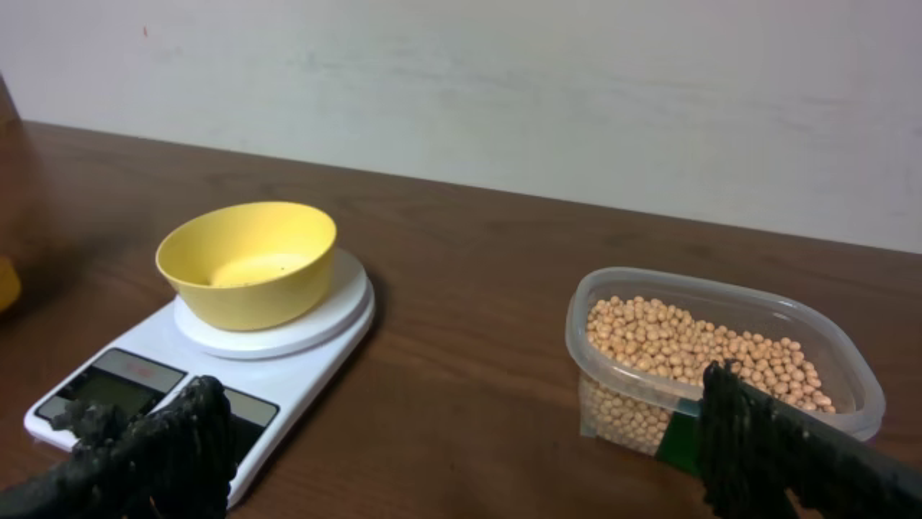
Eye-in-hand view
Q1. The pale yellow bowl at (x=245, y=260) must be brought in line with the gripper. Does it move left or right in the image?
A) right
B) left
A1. A

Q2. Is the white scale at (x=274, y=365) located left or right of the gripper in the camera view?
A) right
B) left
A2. B

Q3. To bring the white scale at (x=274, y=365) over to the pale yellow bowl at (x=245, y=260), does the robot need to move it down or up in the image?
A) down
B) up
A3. B

